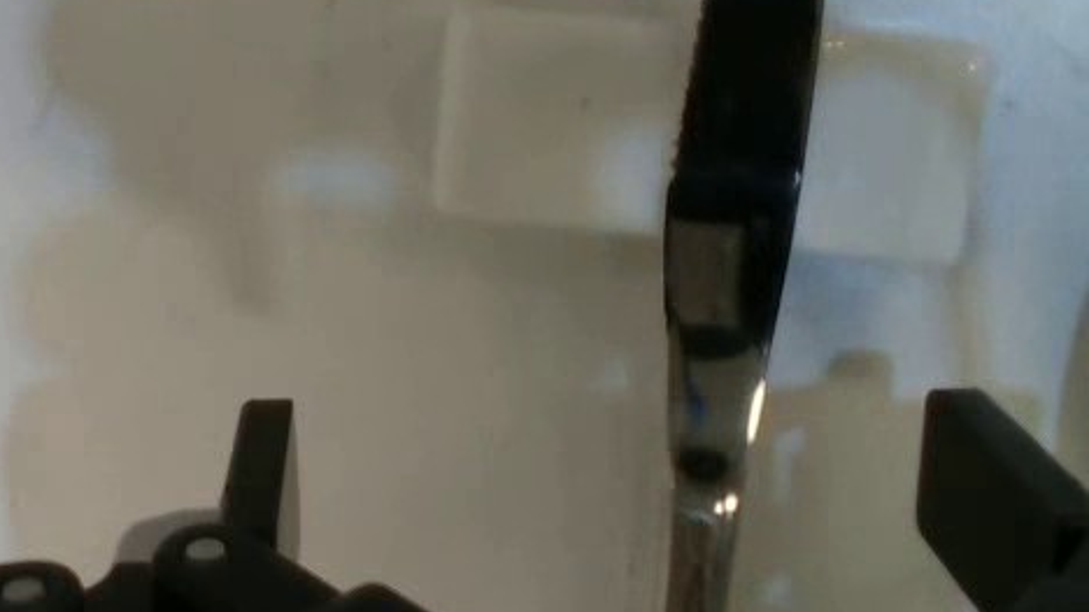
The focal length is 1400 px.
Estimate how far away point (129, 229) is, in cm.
23.4
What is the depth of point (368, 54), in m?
0.223
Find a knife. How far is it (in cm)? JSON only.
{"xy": [738, 168], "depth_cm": 19.4}
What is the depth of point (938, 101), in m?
0.198
